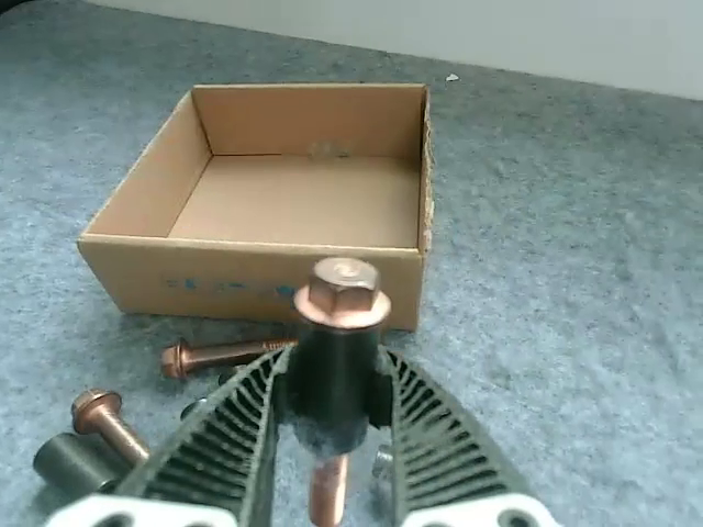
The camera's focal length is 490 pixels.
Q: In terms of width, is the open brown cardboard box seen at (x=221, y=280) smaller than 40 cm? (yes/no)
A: Yes.
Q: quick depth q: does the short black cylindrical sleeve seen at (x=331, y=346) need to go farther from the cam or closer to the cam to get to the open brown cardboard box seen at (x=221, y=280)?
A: Farther.
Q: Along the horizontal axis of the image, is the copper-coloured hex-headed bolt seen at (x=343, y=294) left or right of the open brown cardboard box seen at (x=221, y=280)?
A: Right.
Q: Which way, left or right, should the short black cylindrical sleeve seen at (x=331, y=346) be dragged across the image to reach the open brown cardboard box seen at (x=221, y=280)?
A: Left.
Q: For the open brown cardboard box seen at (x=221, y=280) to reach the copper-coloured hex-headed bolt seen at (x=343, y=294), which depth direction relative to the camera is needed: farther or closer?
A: Closer.
